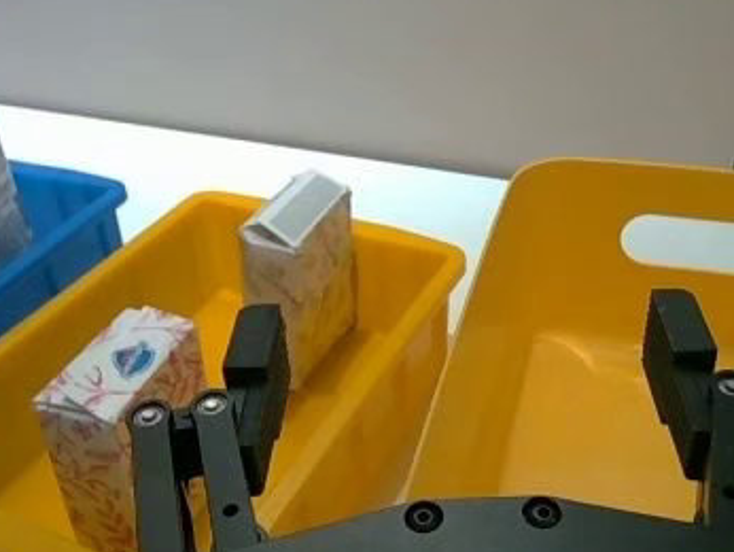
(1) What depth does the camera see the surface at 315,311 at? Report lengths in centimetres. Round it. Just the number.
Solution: 44
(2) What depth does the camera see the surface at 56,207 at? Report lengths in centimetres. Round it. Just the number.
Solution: 55
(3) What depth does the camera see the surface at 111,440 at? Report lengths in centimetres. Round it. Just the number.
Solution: 32
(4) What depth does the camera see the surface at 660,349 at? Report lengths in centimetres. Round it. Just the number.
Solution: 17
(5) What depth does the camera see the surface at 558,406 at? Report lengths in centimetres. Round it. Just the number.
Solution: 45
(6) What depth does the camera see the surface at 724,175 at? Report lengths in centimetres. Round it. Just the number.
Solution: 40
